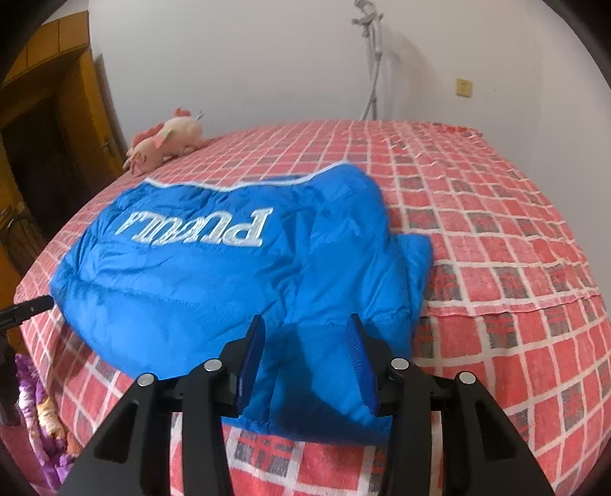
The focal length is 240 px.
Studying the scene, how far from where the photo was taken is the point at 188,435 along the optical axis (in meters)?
0.042

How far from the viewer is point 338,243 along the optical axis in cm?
18.1

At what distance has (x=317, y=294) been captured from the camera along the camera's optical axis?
0.495 ft

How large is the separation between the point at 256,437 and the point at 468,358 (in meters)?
0.166

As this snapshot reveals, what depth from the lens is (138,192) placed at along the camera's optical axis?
11.90 inches

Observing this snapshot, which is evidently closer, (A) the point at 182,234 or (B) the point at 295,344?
(B) the point at 295,344

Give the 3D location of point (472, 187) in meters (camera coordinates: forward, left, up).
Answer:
(0.307, -0.281, 0.123)

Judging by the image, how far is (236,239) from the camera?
7.78 inches

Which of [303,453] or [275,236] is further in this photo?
[275,236]

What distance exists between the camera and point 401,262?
166 millimetres

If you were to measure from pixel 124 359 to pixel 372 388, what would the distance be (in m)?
0.170

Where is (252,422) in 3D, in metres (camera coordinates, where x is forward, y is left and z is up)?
(0.104, 0.028, -0.088)

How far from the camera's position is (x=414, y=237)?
19.8 cm

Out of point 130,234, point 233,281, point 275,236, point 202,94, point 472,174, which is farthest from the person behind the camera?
point 202,94

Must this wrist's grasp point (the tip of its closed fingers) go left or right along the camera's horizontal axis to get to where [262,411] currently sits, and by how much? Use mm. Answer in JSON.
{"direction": "left", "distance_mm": 24}

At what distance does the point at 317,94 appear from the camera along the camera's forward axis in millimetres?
923

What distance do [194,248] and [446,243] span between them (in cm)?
25.7

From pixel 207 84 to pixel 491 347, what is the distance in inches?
59.43

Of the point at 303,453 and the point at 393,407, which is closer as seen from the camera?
the point at 393,407

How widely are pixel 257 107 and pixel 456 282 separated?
1241 mm

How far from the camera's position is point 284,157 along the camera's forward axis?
466 mm

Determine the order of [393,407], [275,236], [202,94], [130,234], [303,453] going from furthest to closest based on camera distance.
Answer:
[202,94], [130,234], [275,236], [303,453], [393,407]

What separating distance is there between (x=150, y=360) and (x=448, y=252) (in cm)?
28.4

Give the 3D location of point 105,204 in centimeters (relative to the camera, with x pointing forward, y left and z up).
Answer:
(52.7, 62.5, 17.6)

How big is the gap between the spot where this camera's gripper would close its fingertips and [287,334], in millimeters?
16

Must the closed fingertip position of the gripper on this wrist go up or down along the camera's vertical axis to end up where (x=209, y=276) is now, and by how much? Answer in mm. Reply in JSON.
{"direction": "up", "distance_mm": 25}

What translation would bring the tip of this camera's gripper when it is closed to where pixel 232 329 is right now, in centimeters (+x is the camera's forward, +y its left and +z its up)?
(0.5, 4.4, -0.5)
